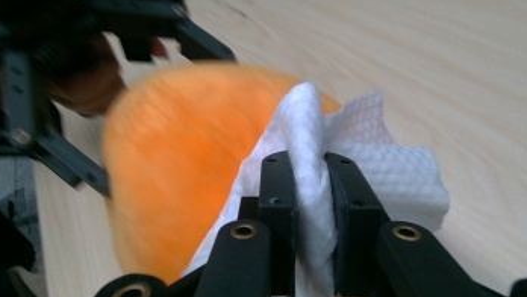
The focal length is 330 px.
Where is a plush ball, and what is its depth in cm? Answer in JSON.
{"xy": [187, 123], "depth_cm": 13.3}
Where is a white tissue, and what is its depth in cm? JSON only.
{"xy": [309, 134], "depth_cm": 9.2}
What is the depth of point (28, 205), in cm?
123.8
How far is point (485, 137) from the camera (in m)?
0.202
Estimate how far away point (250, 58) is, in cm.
32.5
